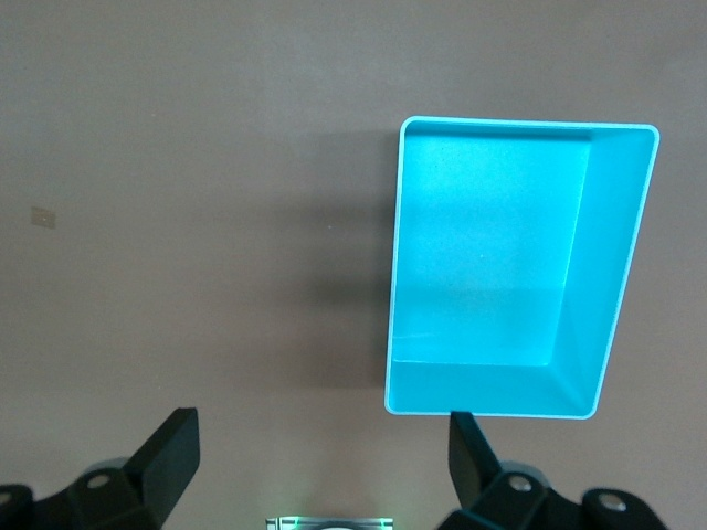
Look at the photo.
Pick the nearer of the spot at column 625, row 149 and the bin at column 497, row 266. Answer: the spot at column 625, row 149
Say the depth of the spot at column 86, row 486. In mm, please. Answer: approximately 103 mm
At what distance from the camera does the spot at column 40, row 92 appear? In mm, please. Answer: approximately 477 mm
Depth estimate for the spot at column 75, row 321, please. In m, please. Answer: approximately 0.561 m
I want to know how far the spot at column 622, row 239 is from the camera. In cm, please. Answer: approximately 43.3 cm
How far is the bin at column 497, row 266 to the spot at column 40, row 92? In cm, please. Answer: approximately 57.0 cm
